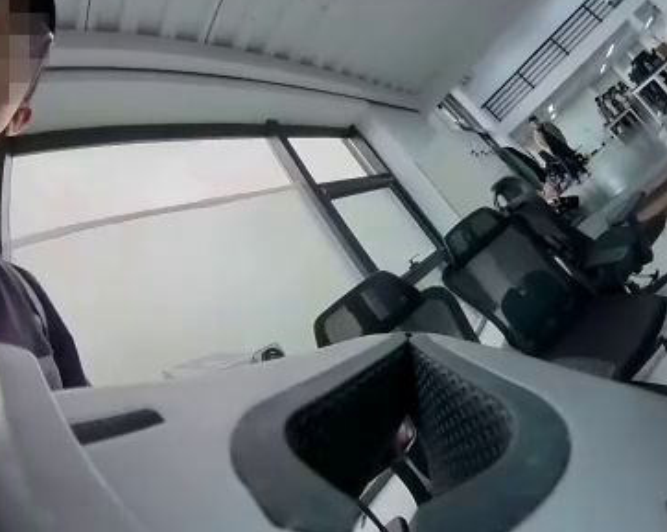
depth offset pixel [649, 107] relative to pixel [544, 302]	0.93 meters
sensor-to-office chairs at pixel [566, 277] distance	1.02 meters
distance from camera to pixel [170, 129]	1.59 meters
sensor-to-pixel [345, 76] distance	2.20 meters
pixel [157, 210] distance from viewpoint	1.38 meters
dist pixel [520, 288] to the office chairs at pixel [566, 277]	0.24 meters
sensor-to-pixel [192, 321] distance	1.26 meters
